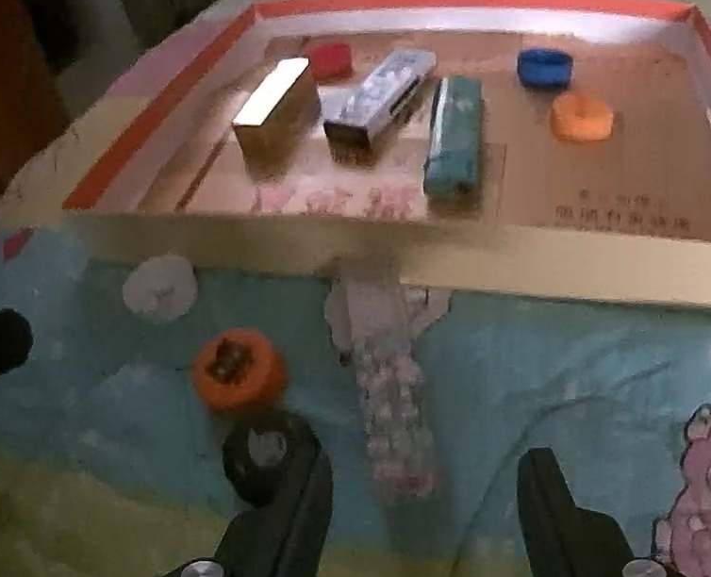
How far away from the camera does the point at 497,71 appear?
301 millimetres

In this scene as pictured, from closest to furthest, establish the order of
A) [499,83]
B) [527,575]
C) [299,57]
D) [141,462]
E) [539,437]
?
1. [527,575]
2. [539,437]
3. [141,462]
4. [499,83]
5. [299,57]

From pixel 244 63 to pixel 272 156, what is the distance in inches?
4.93

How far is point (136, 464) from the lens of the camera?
18.2 centimetres

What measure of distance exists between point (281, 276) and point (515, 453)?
4.46 inches

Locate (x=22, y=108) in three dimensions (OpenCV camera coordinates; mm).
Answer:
(-232, -123, 339)

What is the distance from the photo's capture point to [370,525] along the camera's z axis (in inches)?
6.04

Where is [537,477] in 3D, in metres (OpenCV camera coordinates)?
(0.032, 0.034, 0.098)

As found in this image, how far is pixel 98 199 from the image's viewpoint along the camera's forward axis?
26.1 centimetres

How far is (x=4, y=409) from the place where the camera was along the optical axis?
0.681 feet

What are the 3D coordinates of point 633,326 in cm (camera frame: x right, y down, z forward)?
(9.2, 1.2, 17.7)

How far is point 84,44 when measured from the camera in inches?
102.62

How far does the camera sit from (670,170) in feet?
0.744

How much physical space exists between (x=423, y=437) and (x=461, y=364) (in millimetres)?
40

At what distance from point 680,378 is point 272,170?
200mm

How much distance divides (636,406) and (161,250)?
190 millimetres

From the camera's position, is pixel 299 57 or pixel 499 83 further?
pixel 299 57

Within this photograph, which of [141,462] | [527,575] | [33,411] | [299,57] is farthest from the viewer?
[299,57]

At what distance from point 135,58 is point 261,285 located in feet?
7.878

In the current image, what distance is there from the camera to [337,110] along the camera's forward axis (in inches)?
10.79

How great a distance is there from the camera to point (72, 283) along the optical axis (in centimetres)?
25.1

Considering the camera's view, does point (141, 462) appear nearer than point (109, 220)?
Yes

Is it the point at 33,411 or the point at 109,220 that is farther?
the point at 109,220
